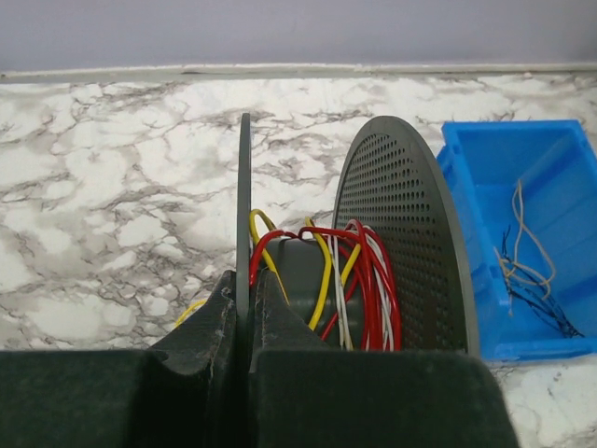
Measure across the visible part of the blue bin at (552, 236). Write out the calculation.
True span: about 24.2 cm
Opposite edges: (527, 121), (579, 354)
Span in the image = sqrt((579 - 527)^2 + (354 - 121)^2) = 239 px
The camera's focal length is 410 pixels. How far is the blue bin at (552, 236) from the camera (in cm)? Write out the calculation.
Depth = focal length * true span / span in the image = 410 * 24.2 / 239 = 41.5 cm
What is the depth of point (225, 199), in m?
0.510
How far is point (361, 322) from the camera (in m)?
0.165
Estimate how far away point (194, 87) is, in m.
0.595
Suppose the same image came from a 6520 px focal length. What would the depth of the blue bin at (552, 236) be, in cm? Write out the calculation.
Depth = focal length * true span / span in the image = 6520 * 24.2 / 239 = 660.2 cm
